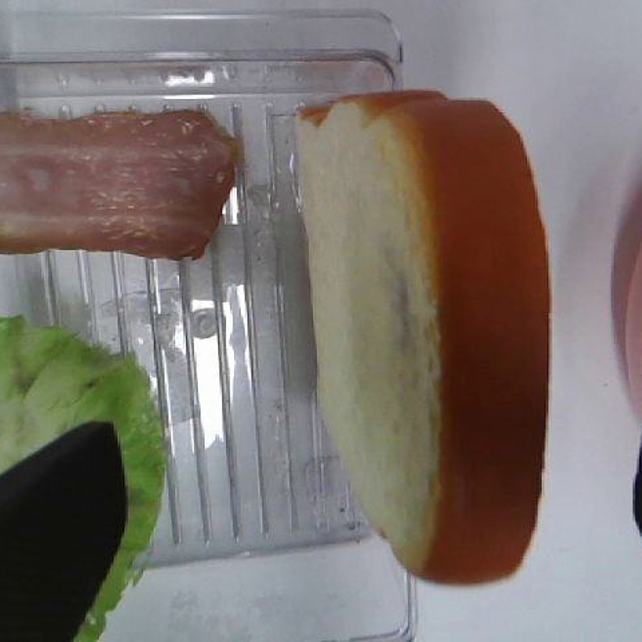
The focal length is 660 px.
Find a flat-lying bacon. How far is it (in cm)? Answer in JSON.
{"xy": [137, 183], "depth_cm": 22.1}
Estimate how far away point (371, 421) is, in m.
0.150
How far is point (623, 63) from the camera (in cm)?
24.4
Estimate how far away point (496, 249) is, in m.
0.107
